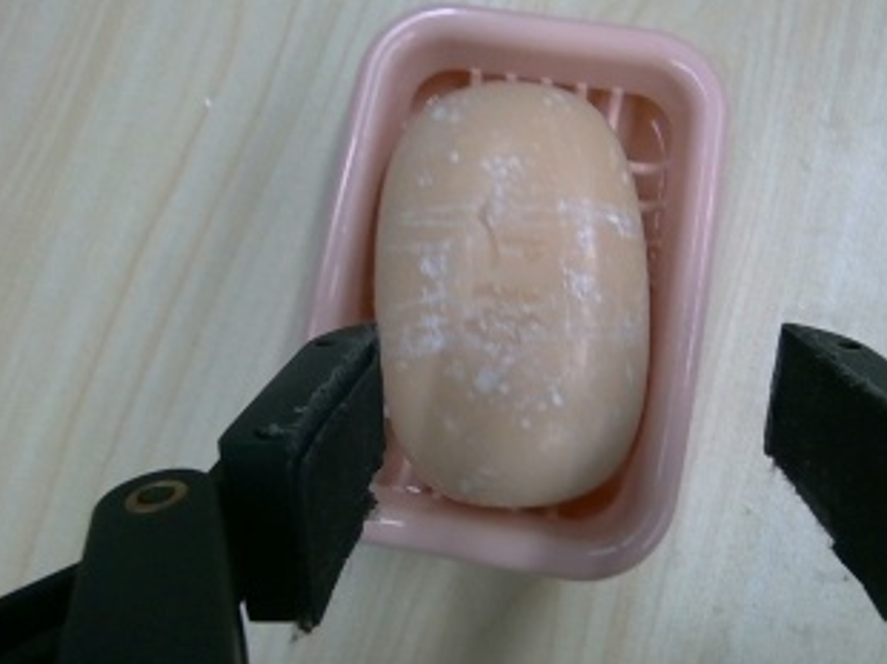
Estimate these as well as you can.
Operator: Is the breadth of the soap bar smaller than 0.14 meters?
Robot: Yep.
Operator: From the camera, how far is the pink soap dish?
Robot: ~0.15 meters.
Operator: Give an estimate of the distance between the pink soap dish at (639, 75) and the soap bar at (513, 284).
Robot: ~0.06 meters.
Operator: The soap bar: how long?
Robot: ~0.09 meters.
